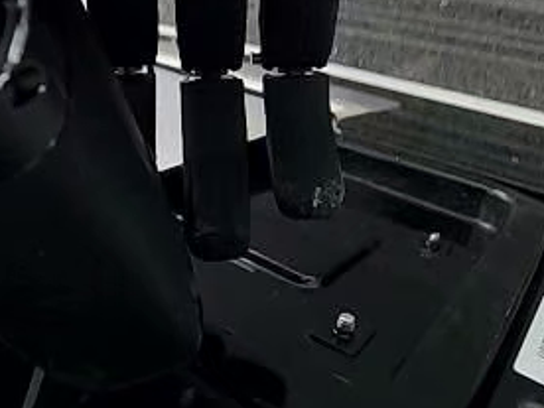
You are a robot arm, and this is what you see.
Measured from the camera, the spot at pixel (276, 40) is 14 centimeters away.
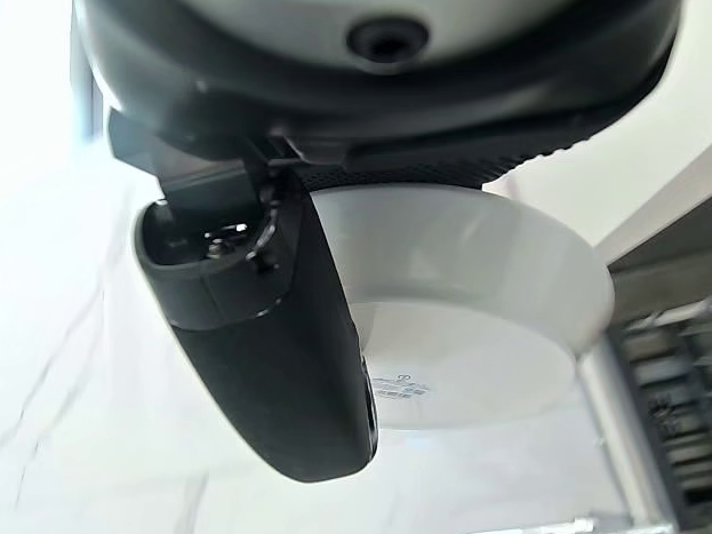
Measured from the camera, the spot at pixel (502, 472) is 50 centimeters away.
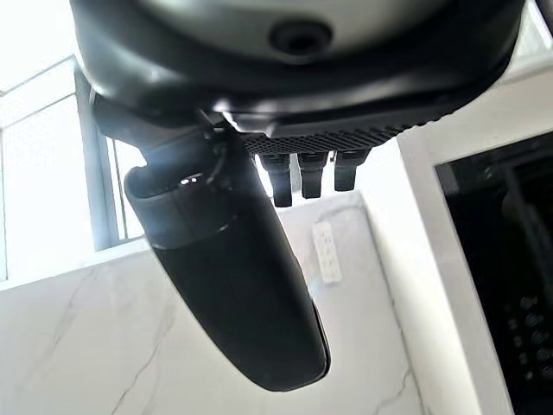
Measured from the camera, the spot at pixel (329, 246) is 87 centimeters away.
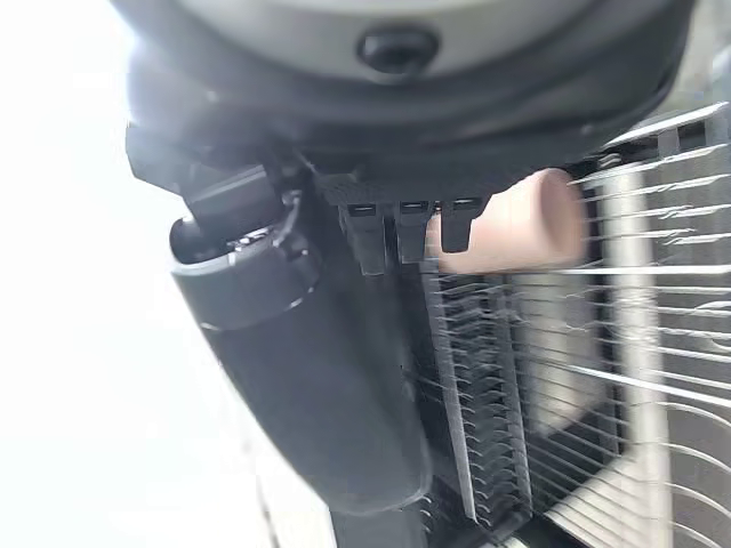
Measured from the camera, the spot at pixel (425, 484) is 14 centimeters away.
